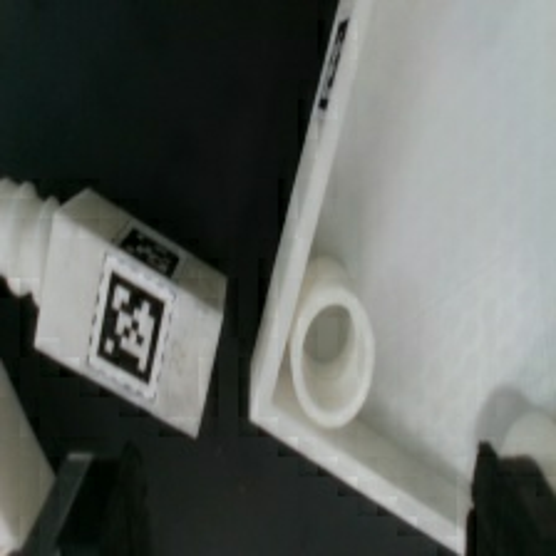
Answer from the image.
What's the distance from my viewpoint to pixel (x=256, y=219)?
About 172 millimeters

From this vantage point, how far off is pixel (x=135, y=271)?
About 143 millimeters

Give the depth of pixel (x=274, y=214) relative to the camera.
About 173 millimeters

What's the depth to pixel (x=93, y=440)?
About 182 millimeters

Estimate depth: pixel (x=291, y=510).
About 194 millimeters

